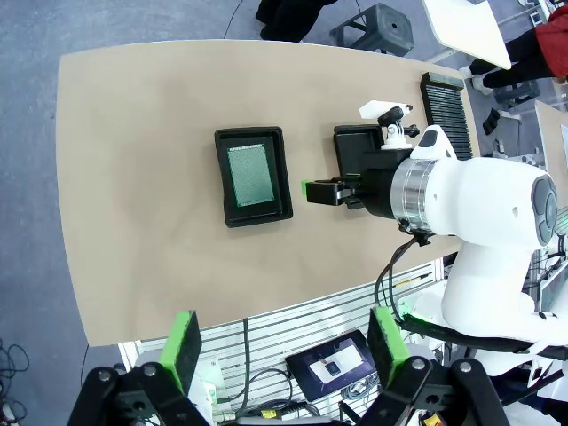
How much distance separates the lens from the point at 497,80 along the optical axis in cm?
201.5

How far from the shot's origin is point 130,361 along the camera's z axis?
666 mm

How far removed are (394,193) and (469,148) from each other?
0.738 metres

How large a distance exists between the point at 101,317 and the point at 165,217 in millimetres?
235

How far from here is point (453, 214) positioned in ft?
0.962

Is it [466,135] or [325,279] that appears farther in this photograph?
[466,135]

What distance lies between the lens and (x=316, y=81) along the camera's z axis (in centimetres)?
70.2

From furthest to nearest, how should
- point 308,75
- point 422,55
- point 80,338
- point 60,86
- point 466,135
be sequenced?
1. point 422,55
2. point 80,338
3. point 466,135
4. point 308,75
5. point 60,86

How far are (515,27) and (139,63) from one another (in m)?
4.240

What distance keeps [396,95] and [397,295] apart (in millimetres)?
611

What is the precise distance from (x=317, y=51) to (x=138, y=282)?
65.6 cm

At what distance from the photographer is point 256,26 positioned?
1551 mm

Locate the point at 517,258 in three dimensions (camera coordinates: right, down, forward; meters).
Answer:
(0.263, 0.047, 0.291)

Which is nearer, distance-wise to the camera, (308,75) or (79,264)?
(79,264)

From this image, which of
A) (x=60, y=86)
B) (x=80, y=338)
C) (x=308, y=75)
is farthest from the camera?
(x=80, y=338)

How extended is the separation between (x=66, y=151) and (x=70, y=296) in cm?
103.6

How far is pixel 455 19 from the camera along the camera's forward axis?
0.959 meters

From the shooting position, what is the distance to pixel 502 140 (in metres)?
2.456

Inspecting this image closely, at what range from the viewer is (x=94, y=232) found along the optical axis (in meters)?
0.523

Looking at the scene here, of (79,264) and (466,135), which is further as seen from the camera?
(466,135)

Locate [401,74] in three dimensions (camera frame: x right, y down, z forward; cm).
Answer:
(33.4, -40.4, 80.8)

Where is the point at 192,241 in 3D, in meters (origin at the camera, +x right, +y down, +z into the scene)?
(-0.178, 0.048, 0.597)

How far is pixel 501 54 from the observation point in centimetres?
108.7
